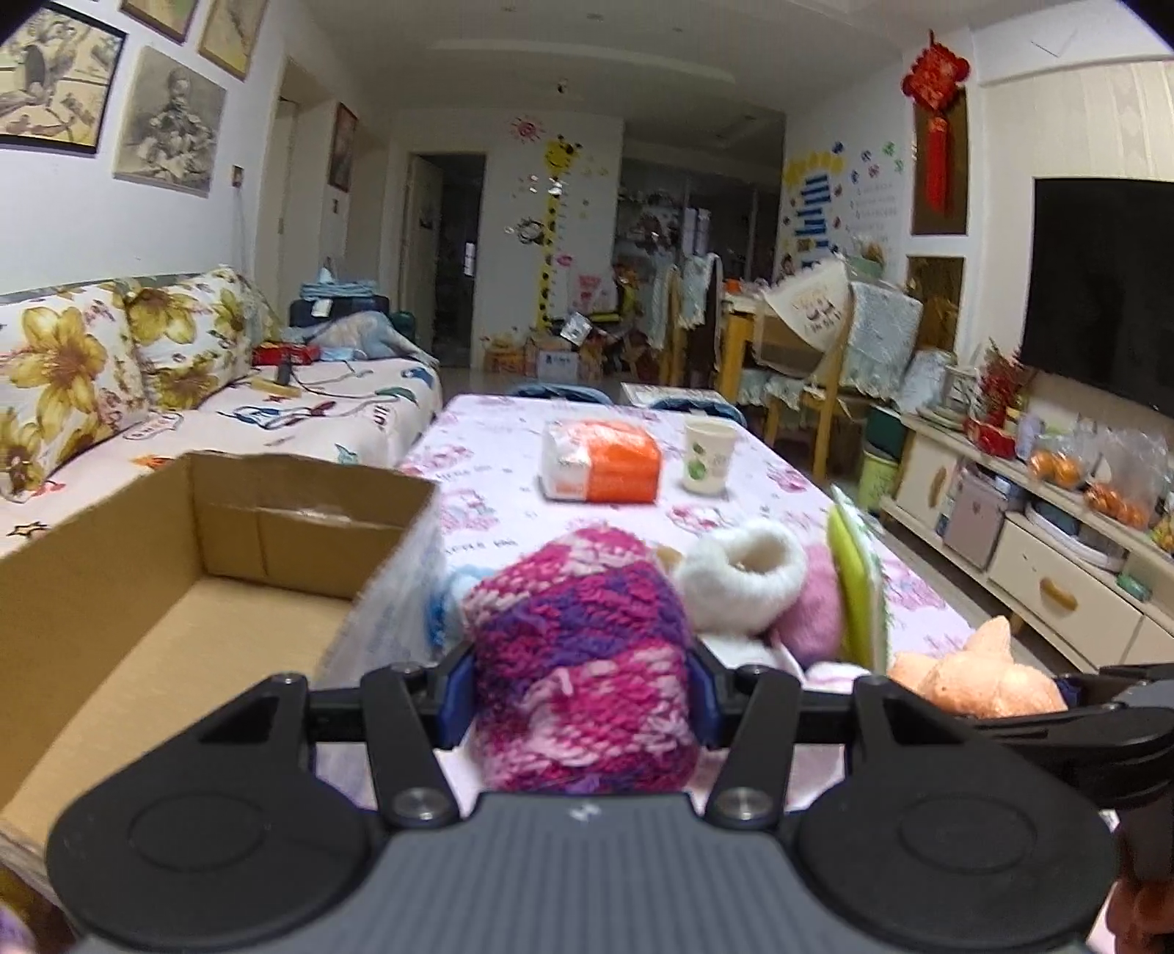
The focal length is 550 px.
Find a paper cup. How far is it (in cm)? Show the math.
Location: (709, 455)
Edge pixels: (683, 455), (732, 455)
Span in pixels = 732 − 683 = 49 px
True span ≈ 5.3 cm
Depth = focal length × true span ÷ span in pixels = 550 × 5.3 ÷ 49 = 59.5 cm
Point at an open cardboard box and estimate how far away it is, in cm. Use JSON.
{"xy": [220, 586], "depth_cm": 31.2}
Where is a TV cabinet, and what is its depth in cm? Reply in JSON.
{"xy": [1028, 543], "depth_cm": 97.8}
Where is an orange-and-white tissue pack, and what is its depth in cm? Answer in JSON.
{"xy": [602, 462], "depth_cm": 51.4}
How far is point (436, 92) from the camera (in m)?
2.639
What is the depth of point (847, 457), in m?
2.057
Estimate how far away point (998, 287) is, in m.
1.261
